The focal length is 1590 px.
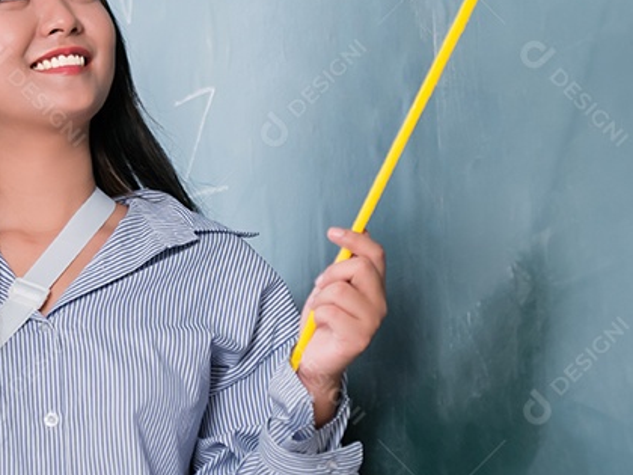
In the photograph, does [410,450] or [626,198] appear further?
[410,450]

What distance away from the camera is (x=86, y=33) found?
1.39 metres

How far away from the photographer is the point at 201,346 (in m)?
1.34

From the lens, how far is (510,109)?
1.33 m

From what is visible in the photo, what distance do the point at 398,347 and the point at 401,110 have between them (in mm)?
214

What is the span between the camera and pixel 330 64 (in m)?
1.55

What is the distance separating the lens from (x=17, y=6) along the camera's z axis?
4.57 feet

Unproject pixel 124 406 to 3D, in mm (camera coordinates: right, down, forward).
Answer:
(-155, 136, 1278)

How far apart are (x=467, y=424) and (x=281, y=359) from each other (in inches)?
6.5

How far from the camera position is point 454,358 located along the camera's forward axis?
137cm

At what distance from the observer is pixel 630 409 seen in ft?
3.92

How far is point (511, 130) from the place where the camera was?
132 cm

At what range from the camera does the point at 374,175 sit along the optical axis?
4.88 feet

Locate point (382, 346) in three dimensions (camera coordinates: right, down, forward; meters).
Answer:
(0.06, 0.10, 1.48)

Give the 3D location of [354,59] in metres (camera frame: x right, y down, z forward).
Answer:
(0.04, -0.17, 1.52)

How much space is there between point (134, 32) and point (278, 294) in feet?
2.13

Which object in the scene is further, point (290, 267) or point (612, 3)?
point (290, 267)

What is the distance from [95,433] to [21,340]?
10 centimetres

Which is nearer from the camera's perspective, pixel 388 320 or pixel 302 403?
pixel 302 403

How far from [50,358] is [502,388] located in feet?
1.21

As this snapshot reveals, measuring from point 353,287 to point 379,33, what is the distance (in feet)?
1.06
